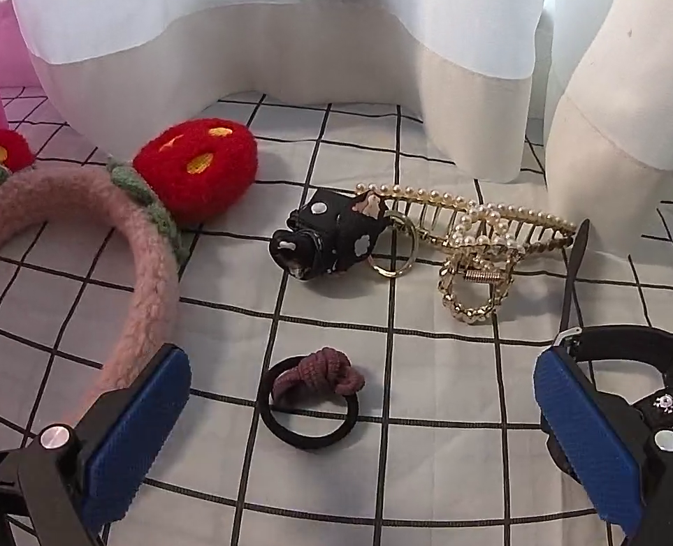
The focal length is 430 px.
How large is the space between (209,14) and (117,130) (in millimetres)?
91

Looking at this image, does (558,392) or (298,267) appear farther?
(298,267)

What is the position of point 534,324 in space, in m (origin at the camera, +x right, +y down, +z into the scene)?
(0.089, 0.025, 0.179)

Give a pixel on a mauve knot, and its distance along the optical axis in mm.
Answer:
(313,400), 156 mm

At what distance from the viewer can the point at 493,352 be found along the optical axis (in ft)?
0.559

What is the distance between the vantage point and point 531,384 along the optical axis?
6.37 inches

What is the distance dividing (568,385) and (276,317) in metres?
0.118

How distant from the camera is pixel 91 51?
0.175 metres

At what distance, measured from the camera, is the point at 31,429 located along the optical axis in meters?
0.134

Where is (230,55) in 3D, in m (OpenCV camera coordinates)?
(-0.071, -0.139, 0.246)

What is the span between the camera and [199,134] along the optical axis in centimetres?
19.0

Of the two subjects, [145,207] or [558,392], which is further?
[145,207]

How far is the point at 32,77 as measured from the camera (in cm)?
27.6

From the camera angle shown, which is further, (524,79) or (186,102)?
(186,102)

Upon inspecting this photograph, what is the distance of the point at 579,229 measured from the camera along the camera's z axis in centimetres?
18.9

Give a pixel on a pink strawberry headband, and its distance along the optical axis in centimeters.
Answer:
(42, 278), 17.6 centimeters

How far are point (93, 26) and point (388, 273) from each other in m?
0.194

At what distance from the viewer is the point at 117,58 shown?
7.22 inches

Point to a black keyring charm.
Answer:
[329,243]

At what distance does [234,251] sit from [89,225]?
83 mm
